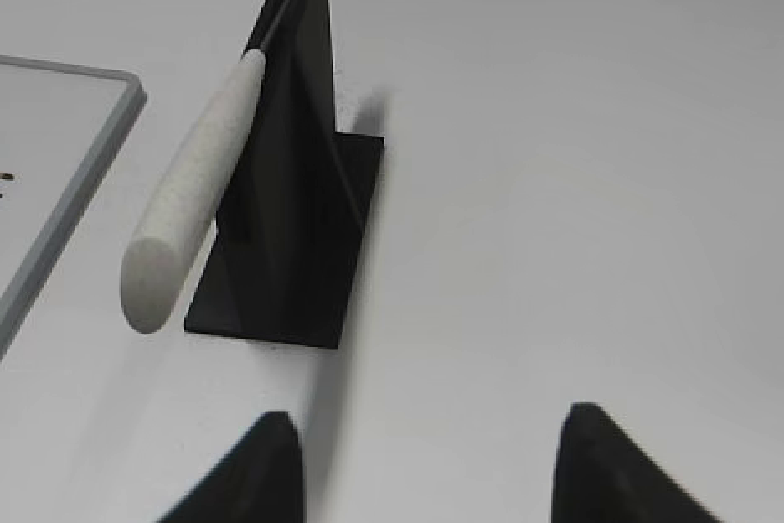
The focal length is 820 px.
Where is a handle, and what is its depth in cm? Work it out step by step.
Pixel: (173, 227)
Edge pixels: (165, 175), (218, 199)
Size in the image = √((218 - 165)² + (199 - 175)²) = 58 px
Physical size ≈ 1.9 cm
Depth = focal length · physical size / size in the image = 820 · 1.9 / 58 = 26.9 cm
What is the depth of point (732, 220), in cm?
48.7
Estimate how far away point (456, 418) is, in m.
0.397
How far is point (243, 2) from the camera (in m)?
0.586
